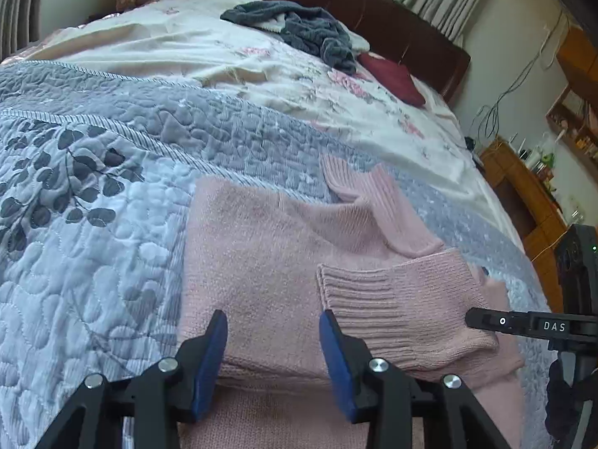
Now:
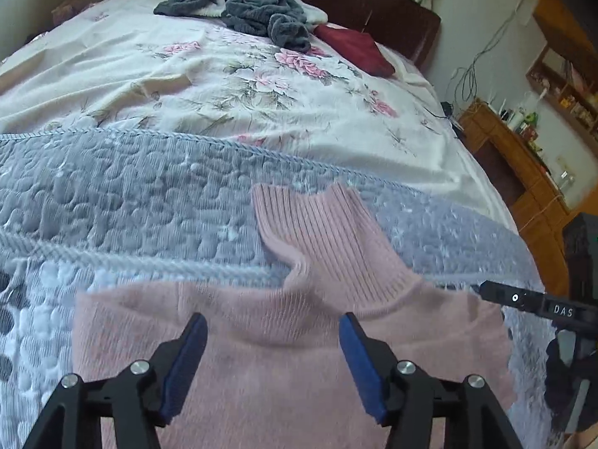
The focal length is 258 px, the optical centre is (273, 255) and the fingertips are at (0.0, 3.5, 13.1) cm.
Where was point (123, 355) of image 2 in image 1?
[242, 217]
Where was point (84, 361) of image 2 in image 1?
[208, 212]
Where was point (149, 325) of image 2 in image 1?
[263, 203]
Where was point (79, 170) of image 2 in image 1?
[197, 108]
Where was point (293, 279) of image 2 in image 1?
[360, 200]
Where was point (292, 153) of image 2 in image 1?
[347, 142]
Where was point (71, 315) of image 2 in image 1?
[186, 194]
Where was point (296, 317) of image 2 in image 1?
[360, 230]
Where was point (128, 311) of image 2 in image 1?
[246, 192]
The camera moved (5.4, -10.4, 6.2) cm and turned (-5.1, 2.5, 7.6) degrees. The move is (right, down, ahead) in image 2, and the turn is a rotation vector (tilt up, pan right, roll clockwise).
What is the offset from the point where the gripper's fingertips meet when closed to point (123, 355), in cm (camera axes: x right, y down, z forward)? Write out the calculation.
In image 1: (242, 217)
Lens distortion: too large to triangulate
Depth by eye ≈ 13.1 cm
Right of the camera ≈ -9.3 cm
Down from the camera ≈ 6.2 cm
From the fingertips = (right, down, depth) - fingertips = (-9.3, 6.2, 13.1) - (0.0, 3.5, 13.1) = (-9.3, 2.7, 0.0) cm
Would closing now pinch that exact spot? no
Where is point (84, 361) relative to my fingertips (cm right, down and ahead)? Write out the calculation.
In image 1: (208, 212)
Lens distortion: too large to triangulate
Depth by eye ≈ 11.9 cm
Right of the camera ≈ -11.9 cm
Down from the camera ≈ 6.7 cm
From the fingertips = (right, down, depth) - fingertips = (-11.9, 6.7, 11.9) - (0.0, 3.5, 13.1) = (-11.9, 3.2, -1.2) cm
Would closing now pinch that exact spot? no
